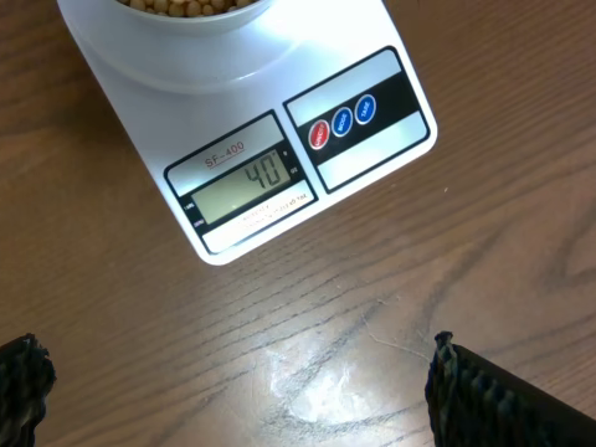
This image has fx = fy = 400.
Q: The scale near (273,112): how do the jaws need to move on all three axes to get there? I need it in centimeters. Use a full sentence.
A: Getting the fingertips onto the scale near (273,112) requires moving 1.7 centimetres to the right, 3.2 centimetres up and 14.8 centimetres forward.
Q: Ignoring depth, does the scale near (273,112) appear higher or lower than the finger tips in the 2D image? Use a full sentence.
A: In the 2D image, the scale near (273,112) appears higher than the finger tips.
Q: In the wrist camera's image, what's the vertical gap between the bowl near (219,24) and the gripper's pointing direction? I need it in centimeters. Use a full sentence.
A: Seen from the wrist camera, the bowl near (219,24) sits off the gripper axis vertically, at 7.4 centimetres up.
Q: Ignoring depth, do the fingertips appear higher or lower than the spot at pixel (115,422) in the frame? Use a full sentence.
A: The fingertips are higher in the frame.
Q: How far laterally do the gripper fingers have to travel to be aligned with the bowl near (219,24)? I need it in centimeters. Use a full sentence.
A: Lining my fingers up with the bowl near (219,24) takes a sideways move of 1.0 centimetres to the left.
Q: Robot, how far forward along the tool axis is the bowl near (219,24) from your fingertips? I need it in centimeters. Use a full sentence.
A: Measured along the approach axis, the fingertips are short of the bowl near (219,24) by 12.3 centimetres.
